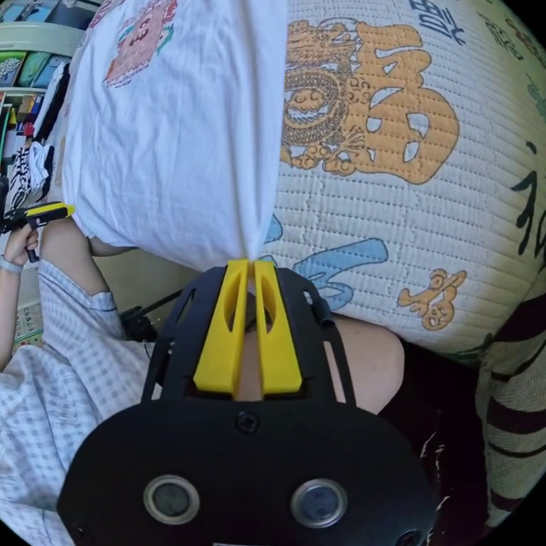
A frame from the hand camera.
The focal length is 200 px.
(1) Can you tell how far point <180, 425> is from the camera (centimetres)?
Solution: 4 cm
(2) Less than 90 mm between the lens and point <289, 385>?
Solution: yes
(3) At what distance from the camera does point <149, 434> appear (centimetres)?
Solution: 4 cm
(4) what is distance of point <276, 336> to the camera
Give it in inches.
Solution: 3 in
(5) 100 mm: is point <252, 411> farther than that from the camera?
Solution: no
